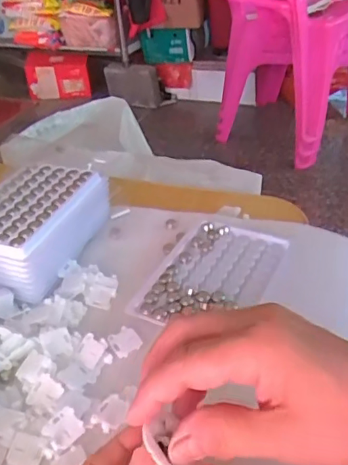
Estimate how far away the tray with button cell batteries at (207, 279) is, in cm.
41.3
